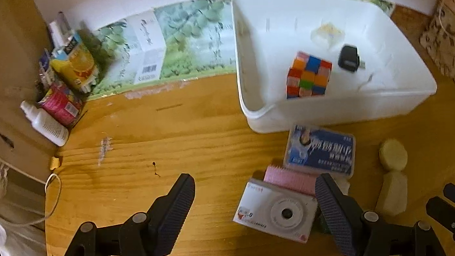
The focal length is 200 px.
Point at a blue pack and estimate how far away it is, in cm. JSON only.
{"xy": [315, 149], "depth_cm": 23.0}
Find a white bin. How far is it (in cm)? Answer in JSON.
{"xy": [273, 25], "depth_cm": 37.1}
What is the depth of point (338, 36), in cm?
37.8
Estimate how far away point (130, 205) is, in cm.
22.9
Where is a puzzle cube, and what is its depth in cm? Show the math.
Location: (309, 73)
Edge pixels: (287, 73), (326, 85)
Apparent span = √((326 − 287)² + (85 − 73)²) = 41 px
Actual span ≈ 5.5 cm
Depth = focal length × actual span ÷ apparent span = 200 × 5.5 ÷ 41 = 26.8 cm
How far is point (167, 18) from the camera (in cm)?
32.1
